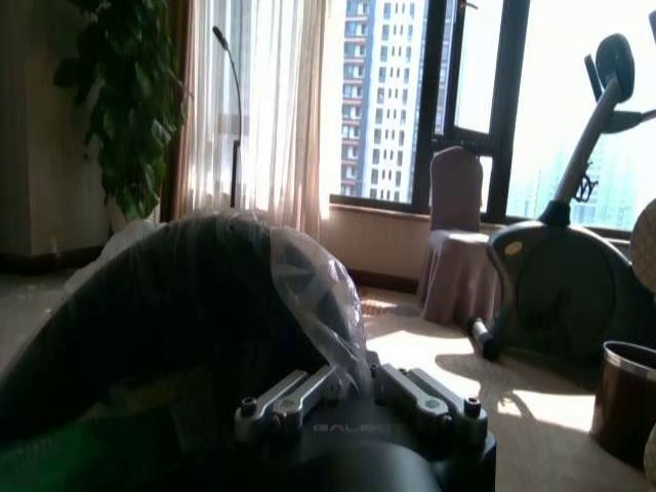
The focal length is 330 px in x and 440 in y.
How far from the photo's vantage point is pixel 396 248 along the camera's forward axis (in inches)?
107.33

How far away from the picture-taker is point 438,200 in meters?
2.549

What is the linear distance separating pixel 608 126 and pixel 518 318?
2.929 feet

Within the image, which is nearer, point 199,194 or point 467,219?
point 467,219

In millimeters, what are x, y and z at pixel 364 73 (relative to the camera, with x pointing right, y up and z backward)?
(276, 1136, -2802)

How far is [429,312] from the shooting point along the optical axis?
2172mm

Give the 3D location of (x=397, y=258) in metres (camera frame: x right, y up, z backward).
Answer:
(0.535, -0.031, -2.727)

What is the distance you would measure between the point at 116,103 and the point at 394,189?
2051mm

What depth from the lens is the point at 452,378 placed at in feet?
4.852

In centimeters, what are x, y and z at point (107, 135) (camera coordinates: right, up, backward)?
(-135.6, 53.5, -200.6)

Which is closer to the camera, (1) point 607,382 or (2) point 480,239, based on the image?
(1) point 607,382

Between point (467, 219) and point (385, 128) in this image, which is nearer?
point (467, 219)

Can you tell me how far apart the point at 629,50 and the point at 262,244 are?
7.423 feet

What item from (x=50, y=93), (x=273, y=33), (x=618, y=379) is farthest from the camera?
(x=273, y=33)

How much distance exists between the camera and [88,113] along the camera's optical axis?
227.5 centimetres

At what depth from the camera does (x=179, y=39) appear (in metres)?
2.694

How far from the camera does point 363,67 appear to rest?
279.8 cm

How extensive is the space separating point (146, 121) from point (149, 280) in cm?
229.4

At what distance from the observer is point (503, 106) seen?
2618mm

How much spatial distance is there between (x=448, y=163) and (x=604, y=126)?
0.971 m

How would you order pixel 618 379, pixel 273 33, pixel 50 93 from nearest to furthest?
pixel 618 379 < pixel 50 93 < pixel 273 33

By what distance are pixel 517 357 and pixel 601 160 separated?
1511 millimetres

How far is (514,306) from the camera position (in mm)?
1808
